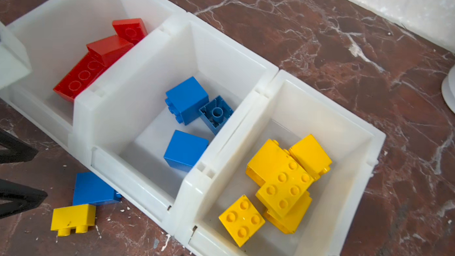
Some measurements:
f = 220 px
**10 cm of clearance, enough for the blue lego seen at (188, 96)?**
Yes

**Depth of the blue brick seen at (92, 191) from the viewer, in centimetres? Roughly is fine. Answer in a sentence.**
From the lens, the blue brick seen at (92, 191) is about 23 cm away.

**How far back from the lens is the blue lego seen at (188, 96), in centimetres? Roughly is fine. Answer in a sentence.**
The blue lego seen at (188, 96) lies at roughly 26 cm from the camera.

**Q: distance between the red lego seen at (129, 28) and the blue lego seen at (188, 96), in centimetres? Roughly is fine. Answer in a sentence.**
The red lego seen at (129, 28) and the blue lego seen at (188, 96) are 12 cm apart.

